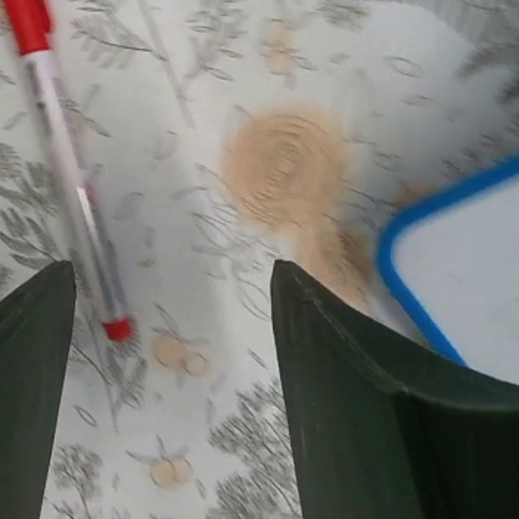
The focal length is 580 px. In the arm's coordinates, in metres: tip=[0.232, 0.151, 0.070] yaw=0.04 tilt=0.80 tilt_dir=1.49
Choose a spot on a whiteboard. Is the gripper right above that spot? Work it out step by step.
Whiteboard: pixel (518, 267)
Going straight down, the gripper lands at: (156, 241)
Gap right in the image ≈ 0.106 m
Gap up in the image ≈ -0.003 m
Image right, in the arm's axes = (cos(yaw), sin(yaw)) = (cos(0.04), sin(0.04)) = (0.999, 0.040)
Image up, in the arm's axes = (-sin(yaw), cos(yaw)) = (-0.040, 0.999)
Move = gap right * image right + gap up * image up = 0.106 * (0.999, 0.040) + (-0.003) * (-0.040, 0.999) = (0.106, 0.001) m
Goal = tip + move = (0.232, 0.151) + (0.106, 0.001) = (0.338, 0.152) m
Distance to move = sqrt(0.106^2 + 0.001^2) = 0.106 m
Lined up (within 0.02 m)? 0.106 >= 0.02, so no
